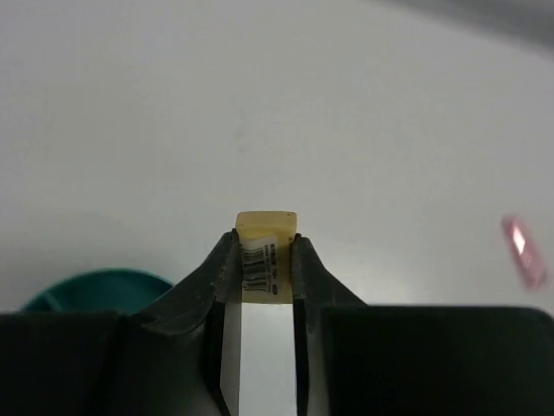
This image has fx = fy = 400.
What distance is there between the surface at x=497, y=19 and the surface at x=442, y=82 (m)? 0.161 meters.
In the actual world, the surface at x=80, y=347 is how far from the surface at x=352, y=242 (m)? 0.387 meters.
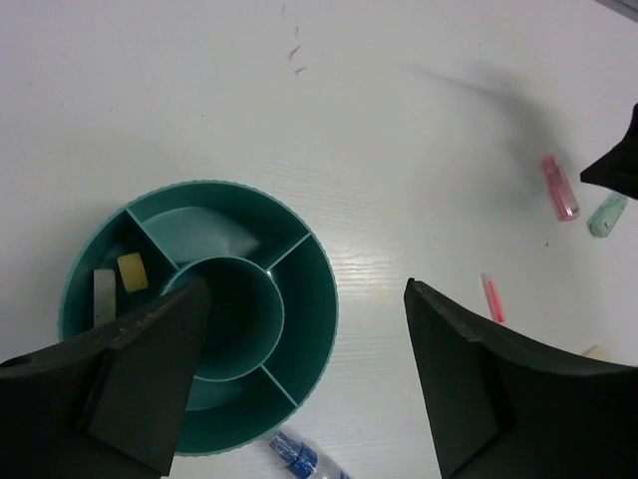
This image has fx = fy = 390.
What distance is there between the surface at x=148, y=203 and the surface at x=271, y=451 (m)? 0.216 meters.
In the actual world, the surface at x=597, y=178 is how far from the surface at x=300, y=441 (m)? 0.412 meters.
